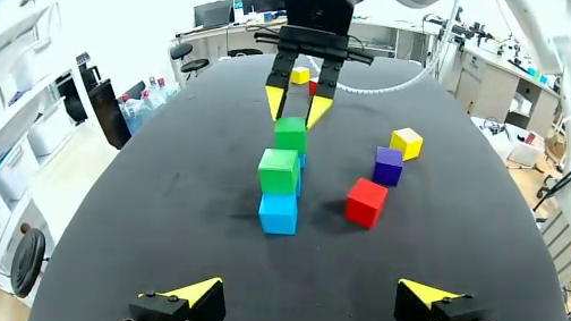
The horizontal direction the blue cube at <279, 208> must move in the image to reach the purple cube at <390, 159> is right.
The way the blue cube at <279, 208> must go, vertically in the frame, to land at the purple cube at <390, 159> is up.
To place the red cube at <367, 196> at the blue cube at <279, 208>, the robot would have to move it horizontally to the left in the image.
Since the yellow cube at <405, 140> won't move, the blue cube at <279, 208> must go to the right in the image to meet it.
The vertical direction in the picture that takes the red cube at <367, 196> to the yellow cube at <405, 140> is up.
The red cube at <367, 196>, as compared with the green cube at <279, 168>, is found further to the right in the image.
